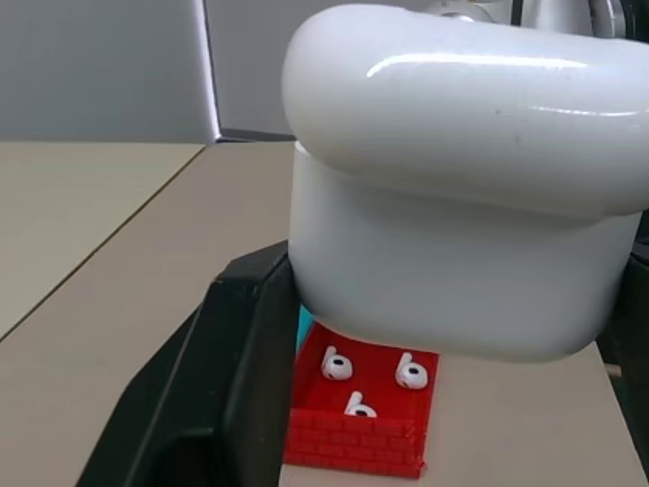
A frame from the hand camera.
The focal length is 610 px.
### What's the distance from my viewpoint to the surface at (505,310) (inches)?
3.4 in

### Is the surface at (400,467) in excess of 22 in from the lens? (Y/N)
N

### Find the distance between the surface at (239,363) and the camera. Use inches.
2.7 in

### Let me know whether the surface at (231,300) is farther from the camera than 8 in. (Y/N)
N

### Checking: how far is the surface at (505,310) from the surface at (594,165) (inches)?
1.1 in

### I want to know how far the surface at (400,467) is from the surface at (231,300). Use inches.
9.2 in

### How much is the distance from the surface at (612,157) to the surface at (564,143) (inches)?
0.2 in

